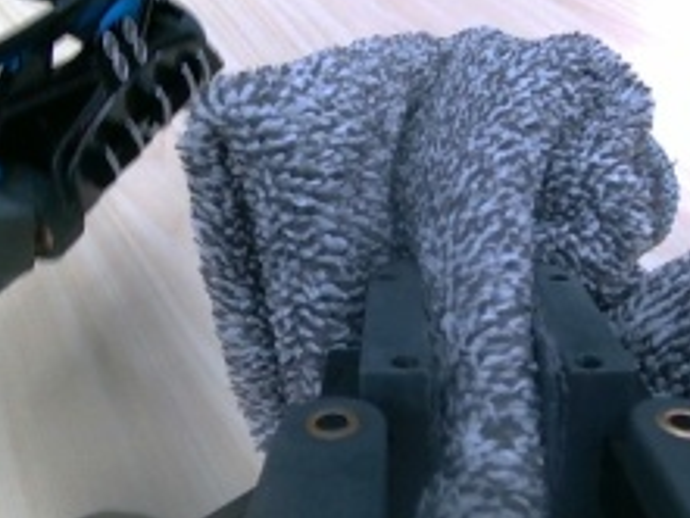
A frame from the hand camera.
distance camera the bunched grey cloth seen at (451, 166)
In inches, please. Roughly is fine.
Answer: 4 inches.
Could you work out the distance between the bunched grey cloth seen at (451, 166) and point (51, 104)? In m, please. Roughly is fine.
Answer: 0.09 metres.
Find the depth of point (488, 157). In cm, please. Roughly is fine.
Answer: 9 centimetres.
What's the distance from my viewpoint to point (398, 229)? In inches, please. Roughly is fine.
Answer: 4 inches.
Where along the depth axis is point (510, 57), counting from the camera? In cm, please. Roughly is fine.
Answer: 10 centimetres.
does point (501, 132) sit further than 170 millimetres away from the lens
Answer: No.
